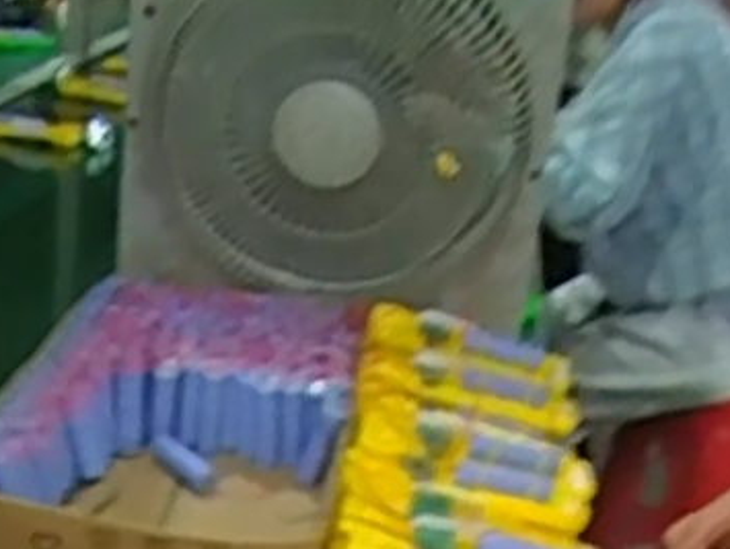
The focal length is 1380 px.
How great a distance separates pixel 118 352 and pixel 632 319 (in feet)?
3.709

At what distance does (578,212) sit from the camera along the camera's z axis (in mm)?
1833

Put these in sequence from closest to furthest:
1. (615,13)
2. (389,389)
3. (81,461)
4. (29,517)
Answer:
(29,517) → (81,461) → (389,389) → (615,13)

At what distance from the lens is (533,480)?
921 mm

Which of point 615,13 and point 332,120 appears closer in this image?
point 332,120

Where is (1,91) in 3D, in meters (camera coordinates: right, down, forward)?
(-0.658, -0.332, 2.457)

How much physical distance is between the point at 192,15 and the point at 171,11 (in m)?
0.023

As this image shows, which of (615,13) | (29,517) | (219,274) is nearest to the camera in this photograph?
(29,517)

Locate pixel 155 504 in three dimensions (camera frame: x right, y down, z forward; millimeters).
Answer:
(-142, 156, 924)

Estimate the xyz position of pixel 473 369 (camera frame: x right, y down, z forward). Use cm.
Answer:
(8.2, 7.2, 105.7)

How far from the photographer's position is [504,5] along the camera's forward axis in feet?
3.513

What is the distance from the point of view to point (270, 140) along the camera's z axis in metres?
1.101

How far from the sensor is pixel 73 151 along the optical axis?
193.6 centimetres

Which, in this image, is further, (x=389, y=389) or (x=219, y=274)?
(x=219, y=274)

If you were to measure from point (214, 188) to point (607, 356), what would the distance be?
3.653 ft

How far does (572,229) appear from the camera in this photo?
6.102 feet

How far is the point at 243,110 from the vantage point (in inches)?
43.14

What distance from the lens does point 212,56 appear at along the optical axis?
3.573 ft

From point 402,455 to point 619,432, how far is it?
1480 mm

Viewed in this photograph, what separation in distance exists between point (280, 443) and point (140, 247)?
0.284 meters

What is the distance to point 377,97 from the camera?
3.519ft

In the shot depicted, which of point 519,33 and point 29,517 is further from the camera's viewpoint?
point 519,33

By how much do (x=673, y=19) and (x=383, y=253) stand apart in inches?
31.29
